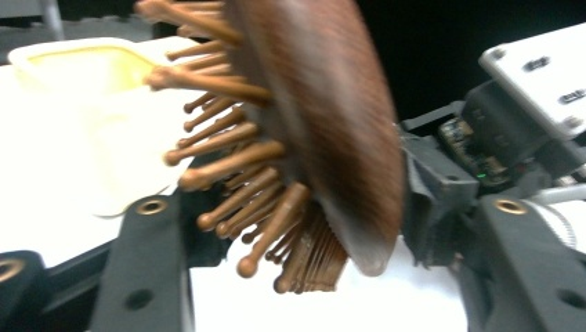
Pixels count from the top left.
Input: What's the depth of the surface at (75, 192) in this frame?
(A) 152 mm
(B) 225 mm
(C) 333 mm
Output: B
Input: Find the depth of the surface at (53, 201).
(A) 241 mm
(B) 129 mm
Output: A
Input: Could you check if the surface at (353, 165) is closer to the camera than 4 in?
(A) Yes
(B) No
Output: A
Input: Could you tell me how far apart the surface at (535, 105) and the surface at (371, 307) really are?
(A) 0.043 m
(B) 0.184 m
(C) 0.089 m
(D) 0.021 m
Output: B
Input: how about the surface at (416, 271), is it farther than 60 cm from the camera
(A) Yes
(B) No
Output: B
